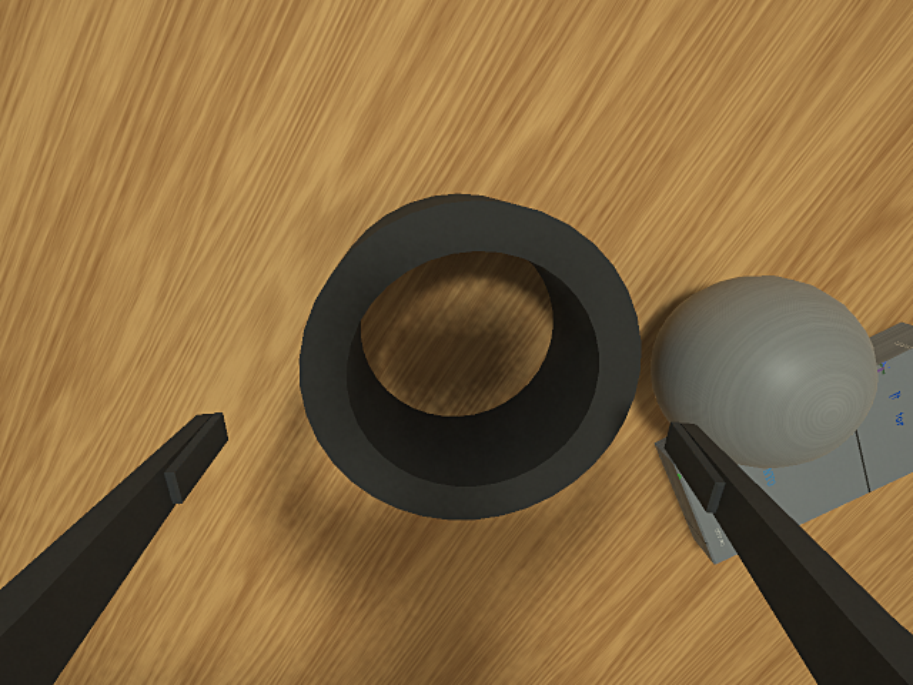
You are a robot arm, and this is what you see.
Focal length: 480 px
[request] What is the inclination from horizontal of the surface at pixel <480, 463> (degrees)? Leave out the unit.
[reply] 90
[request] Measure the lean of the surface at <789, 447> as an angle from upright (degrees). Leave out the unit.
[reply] 66
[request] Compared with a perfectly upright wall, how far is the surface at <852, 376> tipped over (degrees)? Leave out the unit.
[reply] 67
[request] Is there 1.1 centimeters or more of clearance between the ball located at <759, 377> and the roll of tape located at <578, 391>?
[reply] yes
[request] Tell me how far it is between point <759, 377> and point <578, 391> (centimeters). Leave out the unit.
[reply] 5.2
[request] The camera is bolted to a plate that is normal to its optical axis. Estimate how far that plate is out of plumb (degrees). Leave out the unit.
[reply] 70
